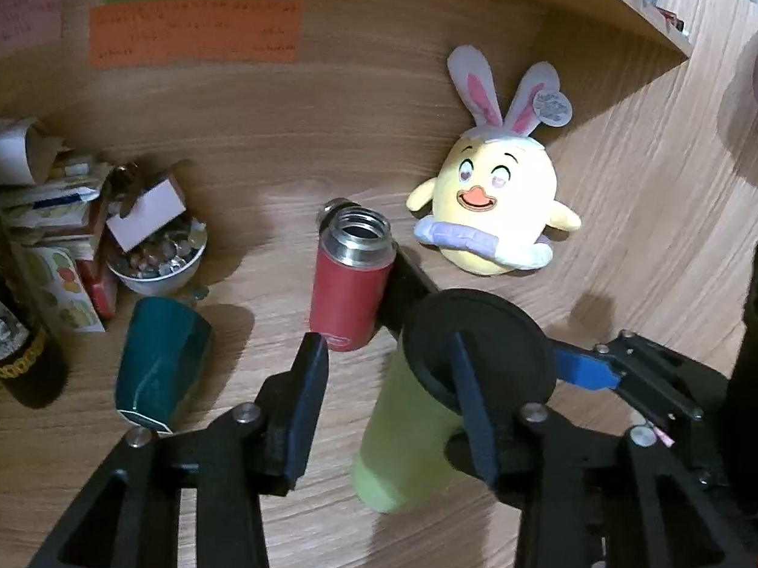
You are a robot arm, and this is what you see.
How wide should I open the fingers to get around the red cup at (355,252)? (Unit: m) Leave out the unit.
0.056

farther from camera: the dark teal cup at (167,342) or the bowl?
bowl

